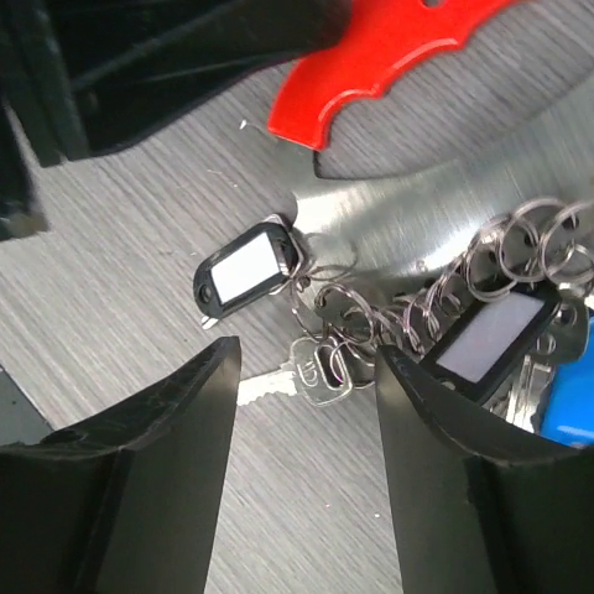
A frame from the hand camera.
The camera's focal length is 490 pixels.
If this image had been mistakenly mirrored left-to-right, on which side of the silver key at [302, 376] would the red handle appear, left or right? Left.
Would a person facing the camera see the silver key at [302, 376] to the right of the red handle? Yes.
